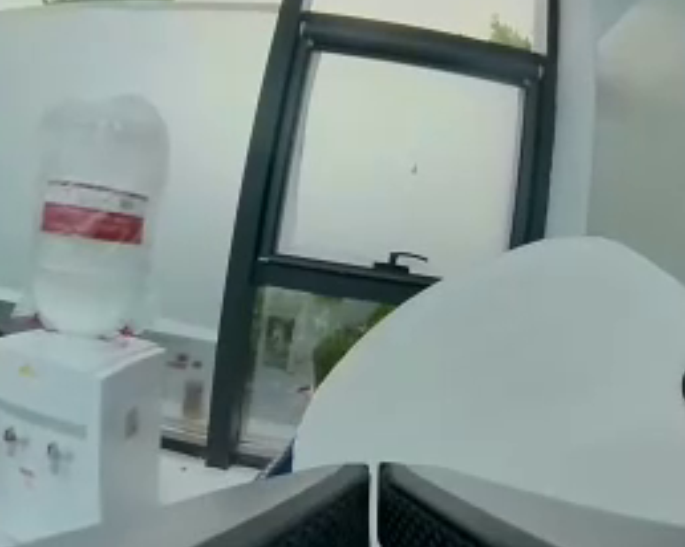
### Can you tell how far the spot at <147, 54> is from the camera in meters?
1.39 m

### How far into the scene is the spot at <524, 181>, counting from the camera in meters?
1.28 m

### Work out how far the spot at <556, 91> is from the camera's viewpoint. Answer in meters.
1.24 m

### Distance from camera to the spot at <349, 330>: does it exceed 0.8 m? Return a boolean.
True

### Give me the depth of the spot at <402, 272>. Answer in meters.
1.32 m

### The spot at <550, 136>: less than 0.7 m from camera? Return a boolean.
False

